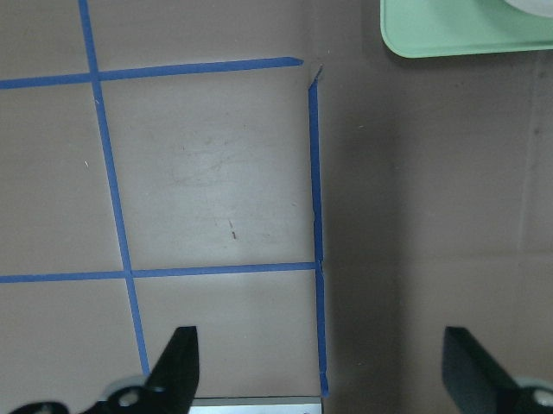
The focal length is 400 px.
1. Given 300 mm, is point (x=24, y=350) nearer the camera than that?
No.
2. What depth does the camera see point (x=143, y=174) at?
Along the camera's viewing axis, point (x=143, y=174) is 471 mm out.
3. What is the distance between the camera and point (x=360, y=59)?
Measured from the camera, point (x=360, y=59) is 428 mm away.
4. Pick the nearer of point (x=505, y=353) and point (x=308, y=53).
Point (x=505, y=353) and point (x=308, y=53) differ in depth, and the closer of them is point (x=308, y=53).
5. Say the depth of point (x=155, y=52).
Point (x=155, y=52) has a depth from the camera of 433 mm.
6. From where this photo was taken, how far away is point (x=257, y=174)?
Point (x=257, y=174) is at a depth of 467 mm.
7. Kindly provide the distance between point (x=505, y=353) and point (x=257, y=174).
Going straight from point (x=505, y=353) to point (x=257, y=174) covers 392 mm.
